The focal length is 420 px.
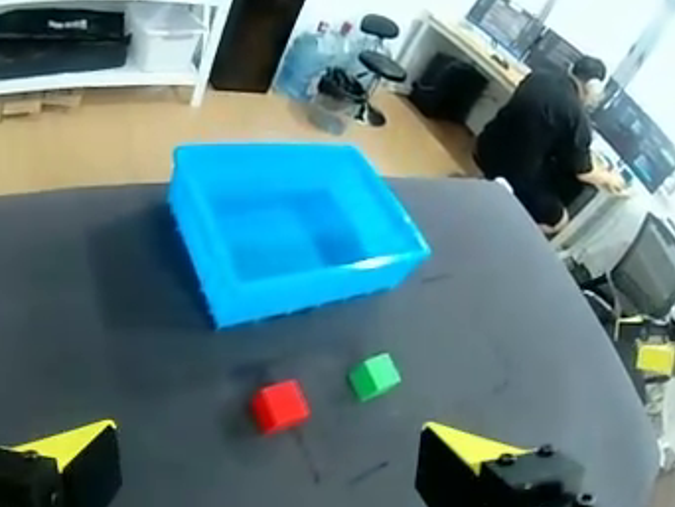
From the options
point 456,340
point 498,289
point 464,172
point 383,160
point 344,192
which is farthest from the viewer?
point 464,172

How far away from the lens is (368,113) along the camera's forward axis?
8.057 ft

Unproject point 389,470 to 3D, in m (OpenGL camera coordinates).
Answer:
(0.052, -0.187, -0.327)

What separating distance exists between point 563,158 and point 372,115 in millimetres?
1172

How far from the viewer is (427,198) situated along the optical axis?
645 mm

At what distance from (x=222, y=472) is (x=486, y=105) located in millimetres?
3213

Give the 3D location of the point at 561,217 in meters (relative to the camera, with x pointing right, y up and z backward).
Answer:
(1.243, 0.206, -2.050)

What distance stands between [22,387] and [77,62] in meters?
1.634

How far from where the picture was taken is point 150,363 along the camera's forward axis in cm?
29.0

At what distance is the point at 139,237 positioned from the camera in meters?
0.361

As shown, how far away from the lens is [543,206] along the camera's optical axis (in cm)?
191.8

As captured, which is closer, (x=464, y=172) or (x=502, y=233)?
(x=502, y=233)

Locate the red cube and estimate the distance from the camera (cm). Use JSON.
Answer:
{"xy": [279, 405], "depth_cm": 29.2}

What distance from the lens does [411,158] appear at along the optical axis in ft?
7.750

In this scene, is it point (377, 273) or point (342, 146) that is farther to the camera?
point (342, 146)

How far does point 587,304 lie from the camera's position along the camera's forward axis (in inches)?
28.65

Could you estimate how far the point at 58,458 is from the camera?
2.71 inches

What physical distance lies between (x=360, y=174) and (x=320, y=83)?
1.703 m
